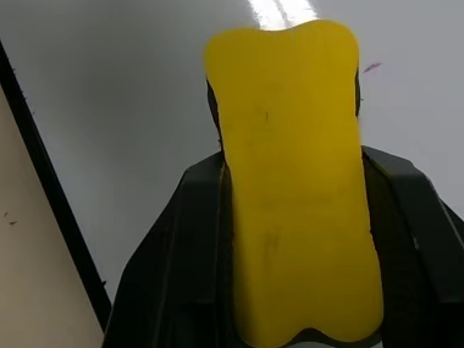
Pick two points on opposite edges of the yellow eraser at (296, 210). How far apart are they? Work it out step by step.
Real span ≈ 5.7 cm
Opposite edges: (279, 31), (309, 334)
Span in pixels = √((309 - 279)² + (334 - 31)²) = 304 px
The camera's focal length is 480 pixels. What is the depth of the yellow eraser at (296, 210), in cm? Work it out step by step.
Distance from the camera = focal length · real span / span in pixels = 480 · 5.7 / 304 = 9.0 cm
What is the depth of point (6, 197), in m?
0.127
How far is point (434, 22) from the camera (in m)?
0.130
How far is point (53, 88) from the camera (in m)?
0.133
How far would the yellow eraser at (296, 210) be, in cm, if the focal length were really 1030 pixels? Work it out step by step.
Distance from the camera = focal length · real span / span in pixels = 1030 · 5.7 / 304 = 19.3 cm
